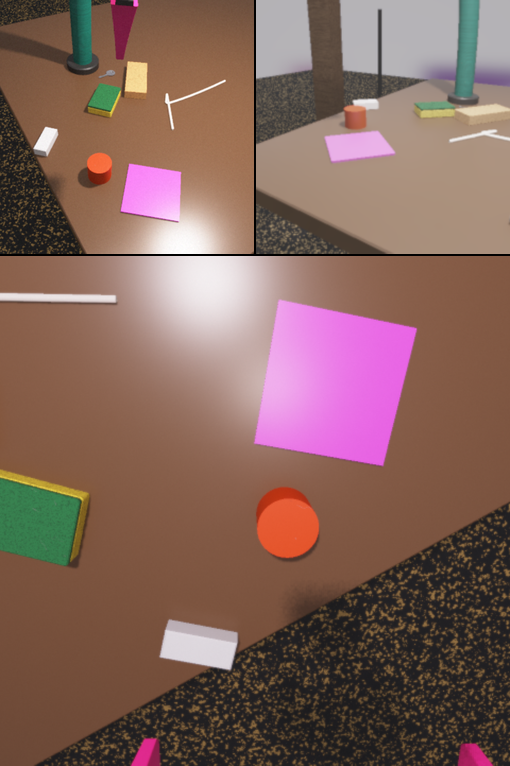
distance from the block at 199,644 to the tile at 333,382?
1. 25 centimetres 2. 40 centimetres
1. 25 centimetres
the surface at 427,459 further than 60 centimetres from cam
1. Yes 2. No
2. No
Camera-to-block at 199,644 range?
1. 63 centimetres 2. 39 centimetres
2. 39 centimetres
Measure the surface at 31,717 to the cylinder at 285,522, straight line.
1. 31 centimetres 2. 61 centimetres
1. 31 centimetres
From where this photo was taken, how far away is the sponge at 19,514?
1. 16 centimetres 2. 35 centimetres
2. 35 centimetres
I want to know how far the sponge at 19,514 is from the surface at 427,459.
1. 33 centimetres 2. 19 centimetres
1. 33 centimetres
